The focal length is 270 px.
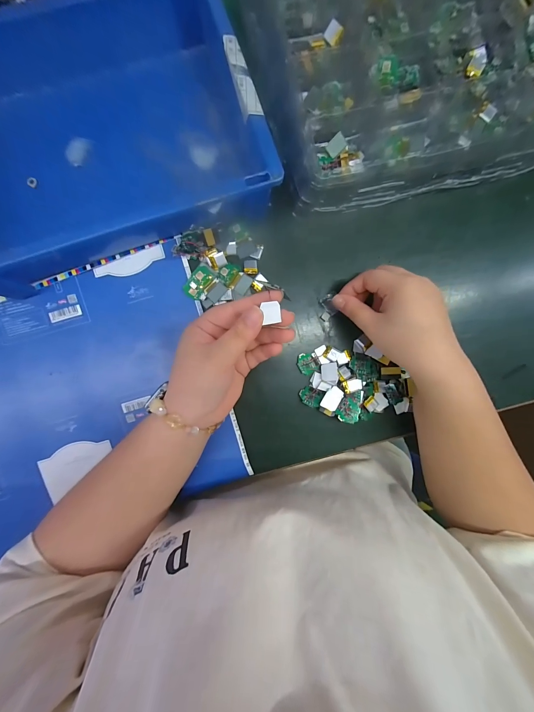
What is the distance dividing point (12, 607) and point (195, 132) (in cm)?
44.3

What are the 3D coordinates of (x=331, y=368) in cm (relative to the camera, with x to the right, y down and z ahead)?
(7.5, 1.4, 31.4)

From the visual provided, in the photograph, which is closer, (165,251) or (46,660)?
(46,660)

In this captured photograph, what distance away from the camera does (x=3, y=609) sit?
198 millimetres

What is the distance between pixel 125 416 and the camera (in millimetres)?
301

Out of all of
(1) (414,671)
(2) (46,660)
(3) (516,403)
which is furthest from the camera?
(3) (516,403)

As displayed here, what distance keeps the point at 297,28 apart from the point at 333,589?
0.480 meters

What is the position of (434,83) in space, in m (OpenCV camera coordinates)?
(0.165, -0.269, 0.270)

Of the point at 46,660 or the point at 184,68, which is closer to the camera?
the point at 46,660

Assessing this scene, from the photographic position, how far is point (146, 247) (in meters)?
0.293

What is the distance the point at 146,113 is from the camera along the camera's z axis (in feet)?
0.949

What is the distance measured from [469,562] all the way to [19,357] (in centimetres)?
45.4

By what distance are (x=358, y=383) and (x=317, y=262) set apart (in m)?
0.148

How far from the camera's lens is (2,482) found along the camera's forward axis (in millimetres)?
295

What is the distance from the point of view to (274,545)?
0.200 meters

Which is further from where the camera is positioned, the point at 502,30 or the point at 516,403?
the point at 516,403

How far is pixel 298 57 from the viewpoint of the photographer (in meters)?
0.265

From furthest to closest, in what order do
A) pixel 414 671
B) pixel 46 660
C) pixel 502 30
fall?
1. pixel 502 30
2. pixel 46 660
3. pixel 414 671

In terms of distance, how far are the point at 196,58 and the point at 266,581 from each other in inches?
19.12

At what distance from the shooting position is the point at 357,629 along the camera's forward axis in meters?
0.163

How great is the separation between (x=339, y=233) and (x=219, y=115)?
6.96 inches

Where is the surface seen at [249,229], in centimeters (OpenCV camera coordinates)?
(-2.0, -14.0, 30.2)

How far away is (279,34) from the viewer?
0.245 m
